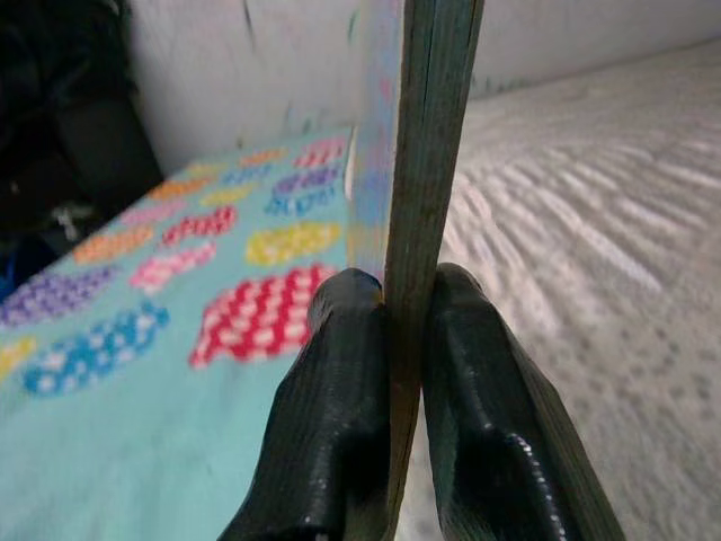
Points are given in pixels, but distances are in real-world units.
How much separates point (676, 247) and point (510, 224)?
0.518 ft

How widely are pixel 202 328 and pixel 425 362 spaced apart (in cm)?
39.5

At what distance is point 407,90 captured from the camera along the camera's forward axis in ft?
0.23

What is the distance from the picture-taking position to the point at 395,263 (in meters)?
0.08

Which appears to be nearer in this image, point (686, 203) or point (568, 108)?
point (686, 203)

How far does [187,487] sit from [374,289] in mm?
242

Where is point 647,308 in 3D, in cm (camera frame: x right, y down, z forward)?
(19.9, 2.9, 31.5)

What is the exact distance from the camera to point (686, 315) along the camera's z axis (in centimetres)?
29.9

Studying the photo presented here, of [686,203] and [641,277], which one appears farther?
[686,203]

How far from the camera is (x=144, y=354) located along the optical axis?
41.9cm

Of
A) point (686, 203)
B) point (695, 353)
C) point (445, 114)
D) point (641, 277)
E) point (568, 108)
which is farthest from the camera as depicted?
point (568, 108)

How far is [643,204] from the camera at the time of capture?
0.46 meters

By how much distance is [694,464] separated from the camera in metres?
0.21

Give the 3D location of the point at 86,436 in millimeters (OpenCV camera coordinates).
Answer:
(-197, 123, 328)

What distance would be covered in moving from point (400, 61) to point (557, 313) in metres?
0.31

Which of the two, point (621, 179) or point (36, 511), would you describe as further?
point (621, 179)

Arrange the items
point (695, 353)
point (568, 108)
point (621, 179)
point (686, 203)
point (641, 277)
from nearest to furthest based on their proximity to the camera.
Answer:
point (695, 353)
point (641, 277)
point (686, 203)
point (621, 179)
point (568, 108)

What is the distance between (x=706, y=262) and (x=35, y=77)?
1221mm

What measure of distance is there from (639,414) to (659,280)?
0.461 ft

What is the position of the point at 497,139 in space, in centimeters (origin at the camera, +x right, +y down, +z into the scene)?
(25.6, -23.6, 84.6)

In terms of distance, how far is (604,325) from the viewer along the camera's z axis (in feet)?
1.02

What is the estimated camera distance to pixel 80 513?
0.27 metres

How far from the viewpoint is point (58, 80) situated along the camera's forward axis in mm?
1009
